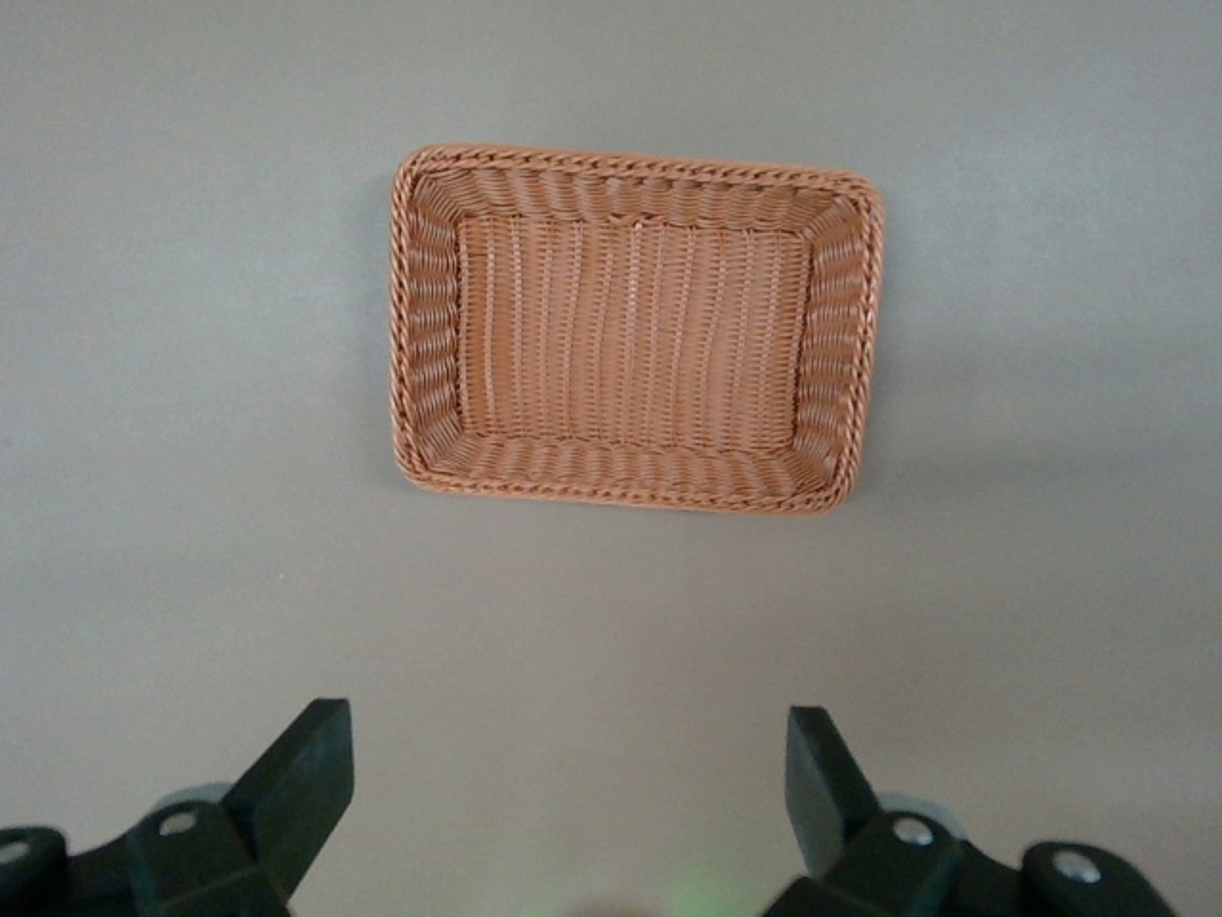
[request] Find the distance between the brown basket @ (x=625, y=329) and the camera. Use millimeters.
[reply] 589 mm
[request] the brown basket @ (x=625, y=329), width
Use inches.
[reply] 13.6 in
